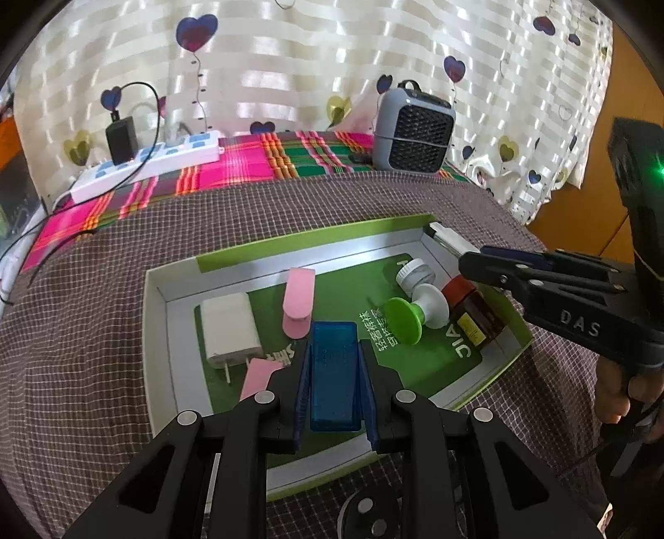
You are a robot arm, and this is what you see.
Input: With one ping from a sonar on the camera, would it pick up the echo off the pink clip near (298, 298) after the one off the translucent blue block near (335, 395)?
A. no
B. yes
Output: B
Input: If objects were handed over in order from the top of the image to the bottom, which of the pink clip or the translucent blue block near (335, 395) would be handed over last?
A. the translucent blue block
B. the pink clip
Output: A
Input: Imagine walking toward the camera from a point far beyond both objects along its line of sight. Which would you reach second, the pink clip or the translucent blue block near (335, 395)?
A. the pink clip
B. the translucent blue block
Output: B
